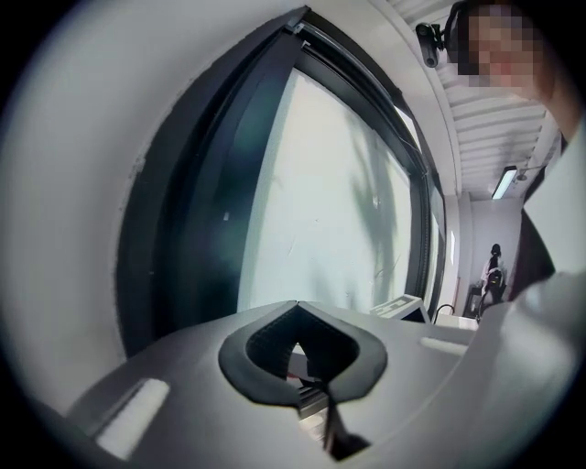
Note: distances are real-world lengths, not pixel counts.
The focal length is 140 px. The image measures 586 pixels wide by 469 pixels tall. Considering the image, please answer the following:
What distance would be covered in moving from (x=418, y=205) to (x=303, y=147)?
721 millimetres

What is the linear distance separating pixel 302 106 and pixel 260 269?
36.6cm

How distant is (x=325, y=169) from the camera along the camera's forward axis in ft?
0.93

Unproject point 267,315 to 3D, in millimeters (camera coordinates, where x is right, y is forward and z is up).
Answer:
(-16, 80, -53)

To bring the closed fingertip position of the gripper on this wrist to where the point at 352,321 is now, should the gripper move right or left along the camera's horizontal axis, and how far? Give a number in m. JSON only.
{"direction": "right", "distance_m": 0.027}

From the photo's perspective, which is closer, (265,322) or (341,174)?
(265,322)

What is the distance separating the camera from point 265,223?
8.45 inches

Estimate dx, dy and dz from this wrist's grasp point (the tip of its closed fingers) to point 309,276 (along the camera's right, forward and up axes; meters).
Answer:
(0.024, 0.148, -0.029)

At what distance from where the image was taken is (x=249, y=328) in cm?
6.5

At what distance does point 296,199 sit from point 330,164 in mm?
137

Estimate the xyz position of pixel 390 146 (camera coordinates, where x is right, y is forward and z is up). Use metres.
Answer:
(0.436, 0.484, 0.392)

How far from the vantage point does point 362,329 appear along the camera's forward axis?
61 mm

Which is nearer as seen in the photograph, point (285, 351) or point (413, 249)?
point (285, 351)

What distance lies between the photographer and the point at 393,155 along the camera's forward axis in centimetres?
52.2

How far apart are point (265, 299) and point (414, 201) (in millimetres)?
846

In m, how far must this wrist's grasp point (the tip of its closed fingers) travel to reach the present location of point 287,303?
0.02

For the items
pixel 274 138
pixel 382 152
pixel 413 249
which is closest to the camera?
pixel 274 138

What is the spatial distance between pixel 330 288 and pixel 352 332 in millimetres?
241

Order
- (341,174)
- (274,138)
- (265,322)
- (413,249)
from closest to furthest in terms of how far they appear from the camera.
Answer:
(265,322) < (274,138) < (341,174) < (413,249)

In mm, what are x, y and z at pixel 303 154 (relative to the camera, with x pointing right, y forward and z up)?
(21, 255, 159)

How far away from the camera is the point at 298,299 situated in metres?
0.24

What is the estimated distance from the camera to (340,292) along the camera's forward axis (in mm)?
303

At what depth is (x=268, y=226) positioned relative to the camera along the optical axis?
21.8 cm

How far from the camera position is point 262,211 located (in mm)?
213

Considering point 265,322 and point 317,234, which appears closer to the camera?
point 265,322

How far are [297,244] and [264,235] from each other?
0.205 feet

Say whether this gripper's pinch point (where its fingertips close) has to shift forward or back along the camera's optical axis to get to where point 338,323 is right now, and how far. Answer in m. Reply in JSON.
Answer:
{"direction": "back", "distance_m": 0.041}
